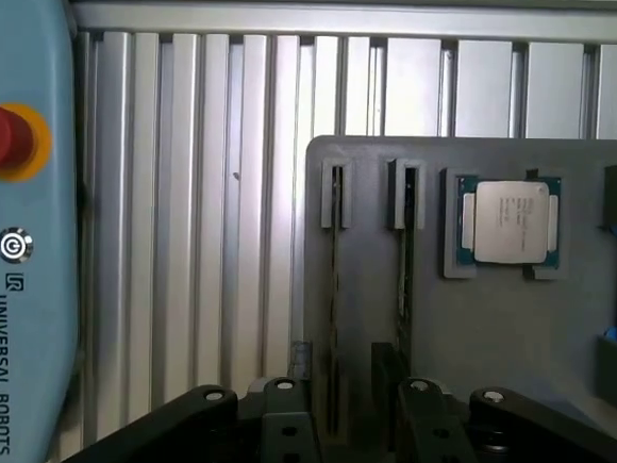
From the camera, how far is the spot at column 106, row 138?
About 24.2 centimetres
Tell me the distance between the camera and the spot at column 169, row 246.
About 24.3 centimetres
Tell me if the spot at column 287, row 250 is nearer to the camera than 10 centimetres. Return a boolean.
False
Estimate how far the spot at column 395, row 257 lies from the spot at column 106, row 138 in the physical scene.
About 17.9 centimetres
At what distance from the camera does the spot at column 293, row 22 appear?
About 23.6 centimetres
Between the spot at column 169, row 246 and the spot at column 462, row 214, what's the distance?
About 16.3 centimetres
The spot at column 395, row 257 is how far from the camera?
About 22.9 centimetres
